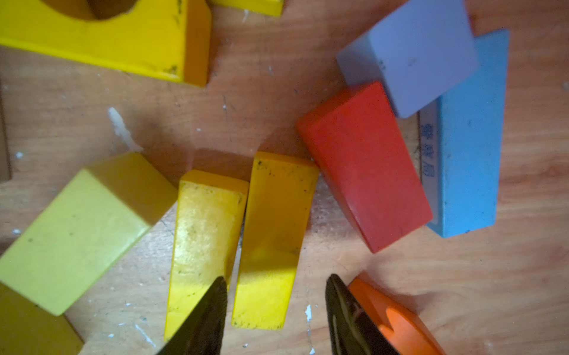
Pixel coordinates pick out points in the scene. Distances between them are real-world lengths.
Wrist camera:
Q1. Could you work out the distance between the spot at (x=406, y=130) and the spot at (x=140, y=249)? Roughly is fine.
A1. About 155 mm.

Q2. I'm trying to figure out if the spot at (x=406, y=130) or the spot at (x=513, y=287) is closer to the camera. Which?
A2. The spot at (x=406, y=130).

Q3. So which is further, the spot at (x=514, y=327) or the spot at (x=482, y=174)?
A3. The spot at (x=514, y=327).

